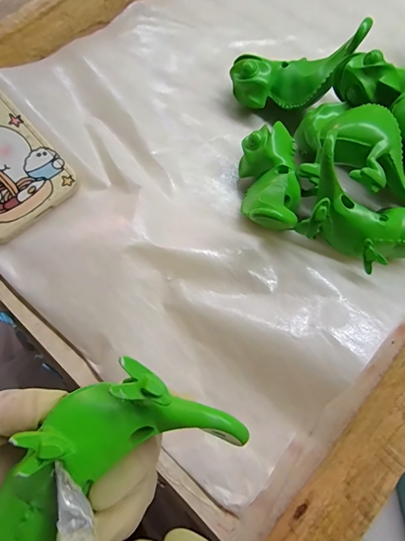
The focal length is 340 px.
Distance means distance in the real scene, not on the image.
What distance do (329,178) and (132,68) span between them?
0.695 feet

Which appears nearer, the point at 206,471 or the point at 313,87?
the point at 206,471

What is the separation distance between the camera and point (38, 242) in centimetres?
23.8

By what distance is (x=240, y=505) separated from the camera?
180mm

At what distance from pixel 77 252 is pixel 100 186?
6.2 cm

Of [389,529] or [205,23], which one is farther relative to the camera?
[205,23]

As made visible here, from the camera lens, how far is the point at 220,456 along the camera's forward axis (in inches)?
7.55

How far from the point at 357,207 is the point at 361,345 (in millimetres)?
80

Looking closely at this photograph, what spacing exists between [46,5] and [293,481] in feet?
1.275

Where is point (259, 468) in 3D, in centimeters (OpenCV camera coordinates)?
(3.2, 11.0, 18.9)

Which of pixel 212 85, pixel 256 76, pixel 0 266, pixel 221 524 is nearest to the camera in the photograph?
pixel 221 524

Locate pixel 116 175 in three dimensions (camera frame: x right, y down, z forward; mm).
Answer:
(-64, -70, 252)

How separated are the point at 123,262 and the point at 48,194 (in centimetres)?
8.7

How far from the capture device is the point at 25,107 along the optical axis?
0.256 meters

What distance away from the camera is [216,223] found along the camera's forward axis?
0.238 meters

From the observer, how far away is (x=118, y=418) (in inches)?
5.03

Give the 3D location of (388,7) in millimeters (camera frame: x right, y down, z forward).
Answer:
(176, -249, 321)

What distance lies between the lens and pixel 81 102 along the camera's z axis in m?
0.287

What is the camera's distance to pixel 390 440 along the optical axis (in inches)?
6.36

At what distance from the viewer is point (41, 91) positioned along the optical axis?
276 mm

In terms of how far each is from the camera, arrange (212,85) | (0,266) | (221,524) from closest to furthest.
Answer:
(221,524) < (0,266) < (212,85)

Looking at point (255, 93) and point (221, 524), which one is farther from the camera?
point (255, 93)

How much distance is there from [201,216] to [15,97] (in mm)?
171
